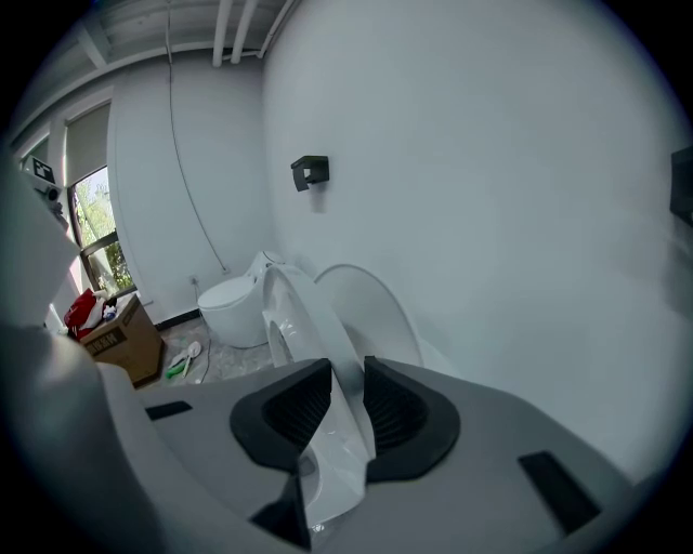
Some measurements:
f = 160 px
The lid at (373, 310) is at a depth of 18.3 cm.
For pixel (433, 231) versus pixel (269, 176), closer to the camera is pixel (433, 231).
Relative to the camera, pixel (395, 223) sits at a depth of 44.5 cm.
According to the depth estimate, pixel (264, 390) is 5.9 cm from the camera.
